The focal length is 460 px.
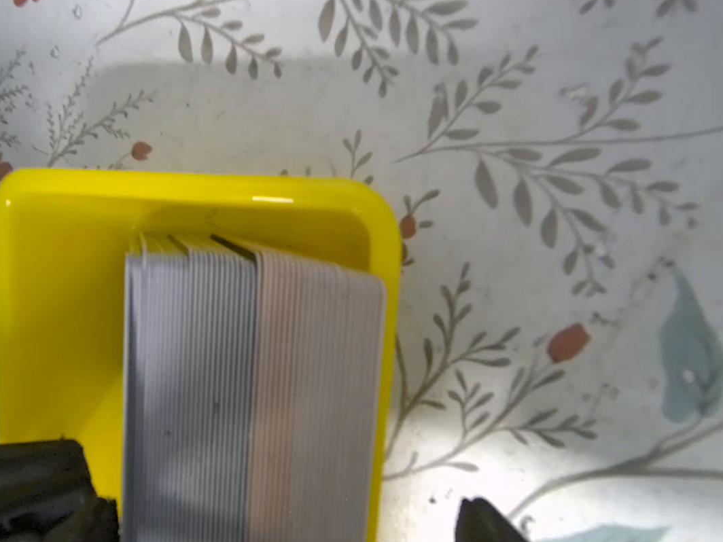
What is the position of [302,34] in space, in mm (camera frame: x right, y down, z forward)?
(-16, -59, 120)

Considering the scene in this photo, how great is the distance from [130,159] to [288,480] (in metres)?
0.102

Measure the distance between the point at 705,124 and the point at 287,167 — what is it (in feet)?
0.309

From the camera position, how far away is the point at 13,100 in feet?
0.454

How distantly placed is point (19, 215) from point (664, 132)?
0.469 ft

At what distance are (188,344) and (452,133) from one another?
78 mm

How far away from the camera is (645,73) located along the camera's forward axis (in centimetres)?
10.9

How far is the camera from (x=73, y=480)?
95 mm

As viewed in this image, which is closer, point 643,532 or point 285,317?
point 285,317

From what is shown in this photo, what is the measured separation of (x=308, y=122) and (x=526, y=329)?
0.074 metres

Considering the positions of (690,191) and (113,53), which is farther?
(113,53)

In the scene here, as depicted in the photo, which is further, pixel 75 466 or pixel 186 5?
pixel 186 5

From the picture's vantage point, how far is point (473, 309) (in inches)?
4.73

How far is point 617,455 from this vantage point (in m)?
0.118

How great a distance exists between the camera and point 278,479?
0.084 metres

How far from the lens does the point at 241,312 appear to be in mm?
83

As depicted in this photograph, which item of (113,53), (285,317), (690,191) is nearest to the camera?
(285,317)

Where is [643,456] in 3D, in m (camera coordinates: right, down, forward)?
(0.064, 0.040, 0.117)

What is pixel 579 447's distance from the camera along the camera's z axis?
4.69 inches

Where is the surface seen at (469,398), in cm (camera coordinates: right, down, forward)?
(2.6, 3.0, 12.2)

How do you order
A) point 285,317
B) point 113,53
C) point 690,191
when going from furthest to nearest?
1. point 113,53
2. point 690,191
3. point 285,317

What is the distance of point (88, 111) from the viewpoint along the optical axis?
13.4 centimetres

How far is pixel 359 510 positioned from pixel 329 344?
0.028m
